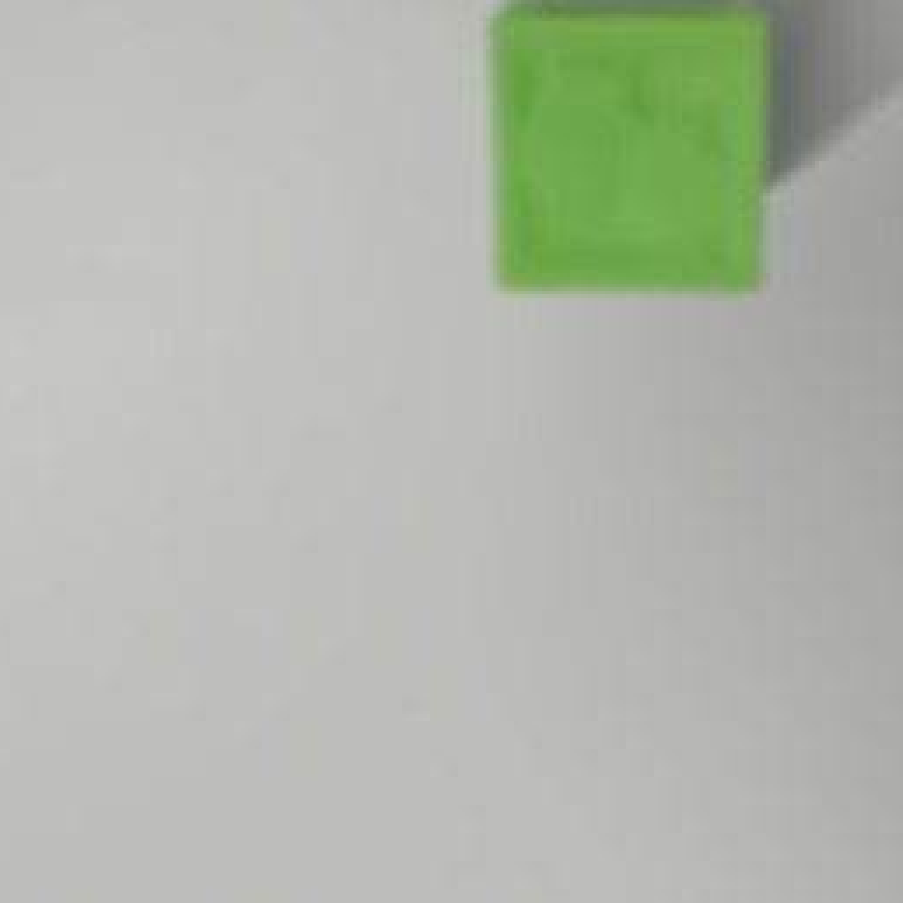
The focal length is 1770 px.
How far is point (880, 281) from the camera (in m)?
0.463
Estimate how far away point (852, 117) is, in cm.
45.0
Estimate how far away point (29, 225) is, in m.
0.460
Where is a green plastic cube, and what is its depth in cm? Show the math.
Position in the image: (635, 103)
Endpoints: (631, 5), (631, 288)
Size in pixels = 288 − 5 = 283 px
Real size ≈ 5.5 cm
Distance = focal length × real size / size in pixels = 1770 × 5.5 / 283 = 34.4 cm
